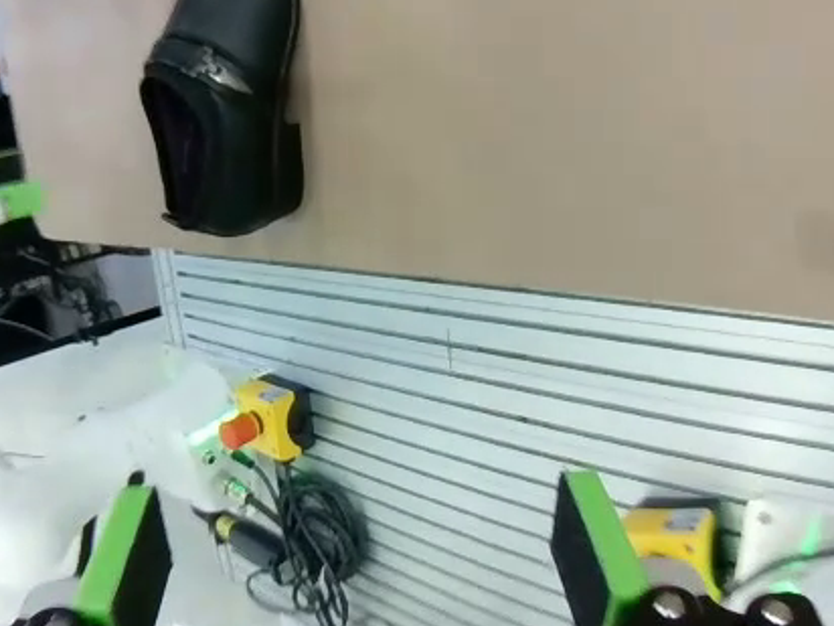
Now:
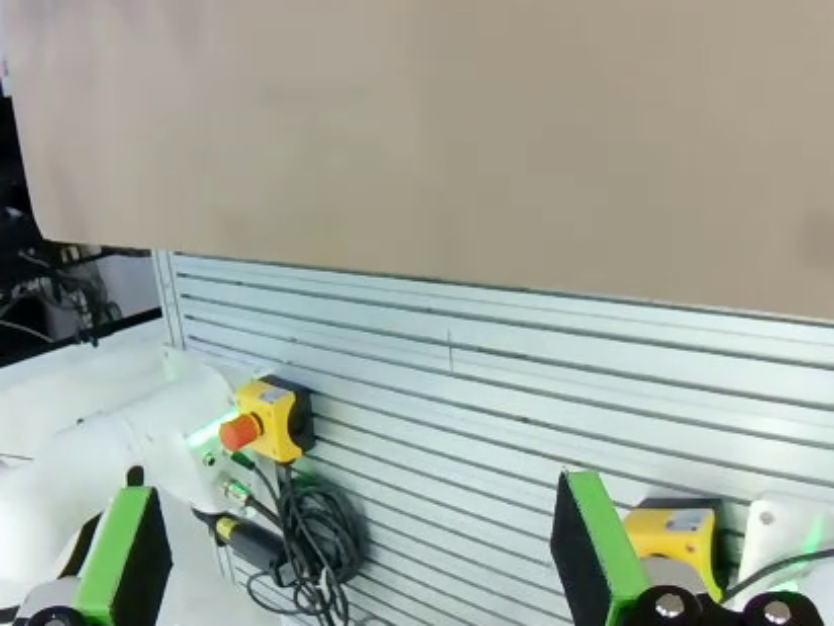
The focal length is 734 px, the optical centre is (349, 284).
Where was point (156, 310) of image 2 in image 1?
[156, 309]
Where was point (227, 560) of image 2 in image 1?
[226, 558]
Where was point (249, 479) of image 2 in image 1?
[249, 477]
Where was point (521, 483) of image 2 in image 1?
[521, 482]
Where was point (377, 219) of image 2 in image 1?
[378, 220]
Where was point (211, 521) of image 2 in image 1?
[211, 519]
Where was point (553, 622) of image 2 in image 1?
[553, 622]
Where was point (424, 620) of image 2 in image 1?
[423, 619]
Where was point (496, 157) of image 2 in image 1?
[497, 158]
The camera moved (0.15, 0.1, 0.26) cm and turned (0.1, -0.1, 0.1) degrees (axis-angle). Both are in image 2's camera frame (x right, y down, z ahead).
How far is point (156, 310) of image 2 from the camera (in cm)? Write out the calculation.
In image 1: (156, 309)
Lens distortion: small
With the camera's turn undone = (156, 309) rotated by (-0.1, 0.1, -0.1) degrees = (157, 311)
Shift in x = 157 - 156 = 1 px, too small to triangulate
Depth by eye ~ 134.0 cm
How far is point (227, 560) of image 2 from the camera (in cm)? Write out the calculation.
In image 1: (226, 558)
Lens distortion: too large to triangulate
Depth by eye ~ 115.7 cm
